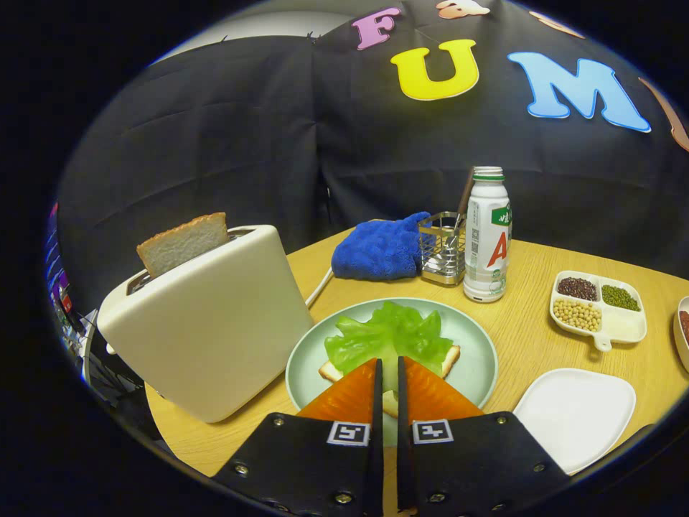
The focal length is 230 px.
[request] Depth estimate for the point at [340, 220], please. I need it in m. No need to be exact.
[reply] 1.10 metres.
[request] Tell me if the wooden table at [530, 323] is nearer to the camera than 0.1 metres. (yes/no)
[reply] No.
